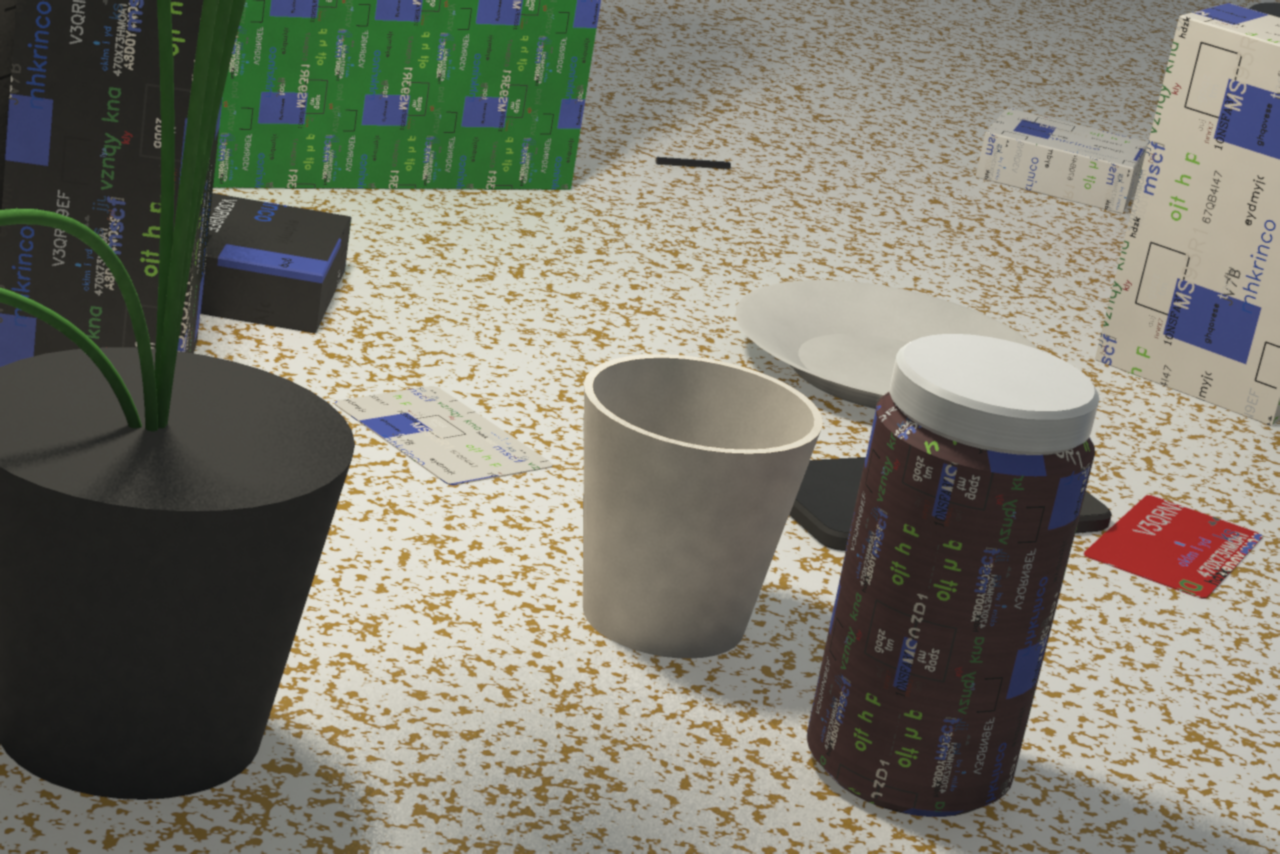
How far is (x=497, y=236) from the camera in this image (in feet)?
4.348

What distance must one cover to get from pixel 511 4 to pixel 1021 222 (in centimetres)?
33.6

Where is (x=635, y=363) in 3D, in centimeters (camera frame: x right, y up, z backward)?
(-0.2, 2.3, -95.7)

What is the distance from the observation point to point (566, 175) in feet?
4.622

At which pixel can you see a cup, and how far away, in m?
(685, 502), 0.900 m

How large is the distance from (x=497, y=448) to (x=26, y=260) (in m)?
0.204

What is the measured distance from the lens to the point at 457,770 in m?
0.840

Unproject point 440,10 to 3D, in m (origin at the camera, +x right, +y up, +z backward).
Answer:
(-0.102, 0.214, -1.335)

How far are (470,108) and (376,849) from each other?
0.648 metres

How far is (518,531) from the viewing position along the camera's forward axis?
1.011 m

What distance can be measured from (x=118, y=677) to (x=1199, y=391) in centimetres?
66.6

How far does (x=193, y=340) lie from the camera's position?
110.4cm

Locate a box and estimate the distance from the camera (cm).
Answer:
(272, 262), 115.6 cm

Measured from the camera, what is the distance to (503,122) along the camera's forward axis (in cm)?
137.8

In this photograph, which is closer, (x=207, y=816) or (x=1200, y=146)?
(x=207, y=816)

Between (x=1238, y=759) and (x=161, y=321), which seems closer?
(x=161, y=321)

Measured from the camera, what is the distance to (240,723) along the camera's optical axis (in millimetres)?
799

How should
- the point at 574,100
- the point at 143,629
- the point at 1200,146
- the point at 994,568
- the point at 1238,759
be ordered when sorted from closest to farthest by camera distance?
the point at 143,629
the point at 994,568
the point at 1238,759
the point at 1200,146
the point at 574,100

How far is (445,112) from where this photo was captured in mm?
1361
